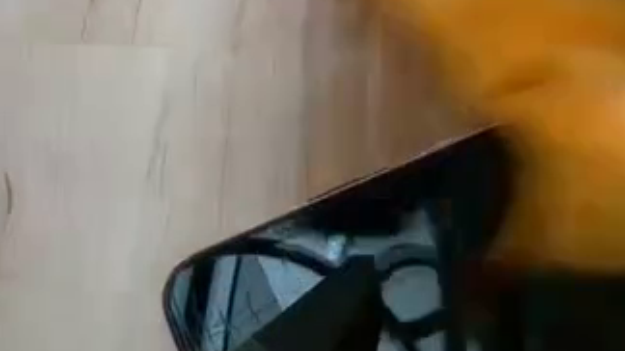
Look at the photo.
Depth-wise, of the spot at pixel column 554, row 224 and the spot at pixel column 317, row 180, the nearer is the spot at pixel column 554, row 224.
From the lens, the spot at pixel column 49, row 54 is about 145 mm away.
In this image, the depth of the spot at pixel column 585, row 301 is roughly 83 mm.
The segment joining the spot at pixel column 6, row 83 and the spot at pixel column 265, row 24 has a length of 56 mm.
